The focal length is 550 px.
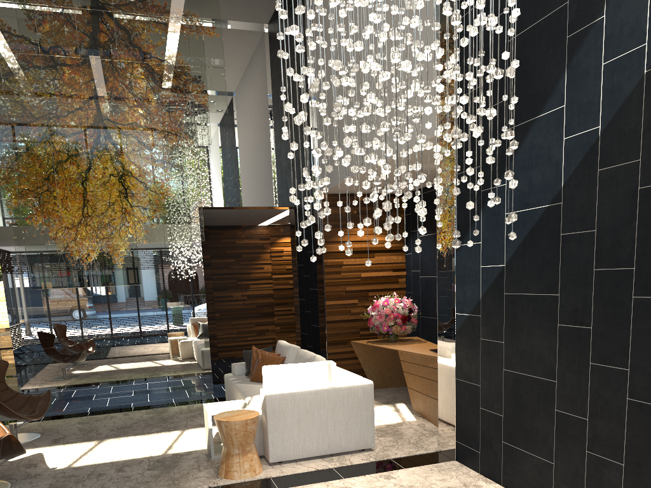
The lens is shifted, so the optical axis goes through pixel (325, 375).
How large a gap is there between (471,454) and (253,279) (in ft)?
26.9

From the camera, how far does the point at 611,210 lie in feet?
9.88

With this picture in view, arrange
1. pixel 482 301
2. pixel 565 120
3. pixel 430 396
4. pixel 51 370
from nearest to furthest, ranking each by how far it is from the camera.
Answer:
pixel 565 120
pixel 482 301
pixel 430 396
pixel 51 370

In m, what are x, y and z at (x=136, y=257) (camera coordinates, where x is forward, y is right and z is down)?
(7.42, -2.56, -1.61)

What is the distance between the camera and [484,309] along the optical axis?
4218 millimetres

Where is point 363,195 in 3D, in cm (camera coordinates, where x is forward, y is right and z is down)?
(781, 55, -257)

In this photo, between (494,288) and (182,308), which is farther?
(182,308)

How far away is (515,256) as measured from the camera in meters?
3.82

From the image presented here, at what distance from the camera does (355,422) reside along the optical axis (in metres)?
5.09

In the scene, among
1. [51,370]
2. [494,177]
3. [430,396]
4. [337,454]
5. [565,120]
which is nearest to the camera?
[565,120]

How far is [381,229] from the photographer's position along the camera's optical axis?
9.72 ft

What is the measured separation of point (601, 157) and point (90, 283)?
20.7 ft

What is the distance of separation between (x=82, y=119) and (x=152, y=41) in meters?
1.36

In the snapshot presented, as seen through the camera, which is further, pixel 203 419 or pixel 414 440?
pixel 203 419

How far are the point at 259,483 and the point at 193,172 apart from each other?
16.0 feet

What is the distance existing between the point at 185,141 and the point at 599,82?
227 inches

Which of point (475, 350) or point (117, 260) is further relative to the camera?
point (117, 260)

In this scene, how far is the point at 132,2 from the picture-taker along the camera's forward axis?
6946 mm

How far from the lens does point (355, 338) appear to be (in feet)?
26.6

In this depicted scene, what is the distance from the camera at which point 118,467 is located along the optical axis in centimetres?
504

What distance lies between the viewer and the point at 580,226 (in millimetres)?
3237

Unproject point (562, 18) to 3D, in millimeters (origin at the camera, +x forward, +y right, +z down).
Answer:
(3204, 1388, -2091)

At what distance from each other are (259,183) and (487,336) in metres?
5.72
